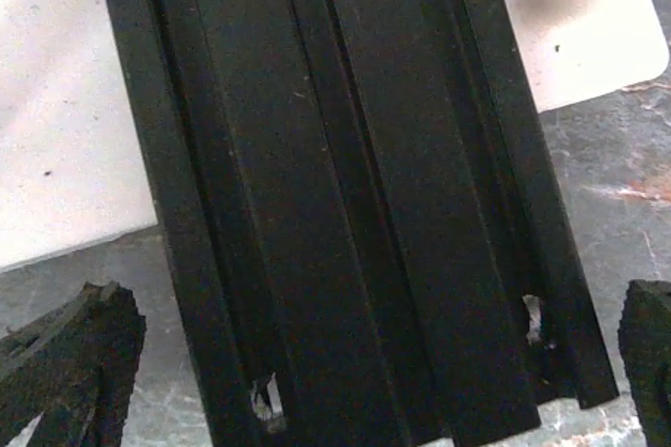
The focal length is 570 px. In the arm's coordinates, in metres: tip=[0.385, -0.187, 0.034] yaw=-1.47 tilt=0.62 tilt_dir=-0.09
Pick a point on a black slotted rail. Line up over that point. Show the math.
Black slotted rail: at (331, 119)
Where the gripper would land: (387, 339)
Error right in the image ≈ -0.010 m
Error up in the image ≈ 0.034 m
Image right, in the arm's axes = (cos(yaw), sin(yaw)) = (cos(-1.47), sin(-1.47)) = (0.101, -0.995)
Image up, in the arm's axes = (-sin(yaw), cos(yaw)) = (0.995, 0.101)
Move = error right × image right + error up × image up = -0.010 × (0.101, -0.995) + 0.034 × (0.995, 0.101) = (0.033, 0.013) m
Target = tip + move = (0.385, -0.187) + (0.033, 0.013) = (0.418, -0.174) m
Distance to move = √(0.033² + 0.013²) = 0.035 m
Lined up to begin with (within 0.02 m)? 0.035 ≥ 0.02, so no
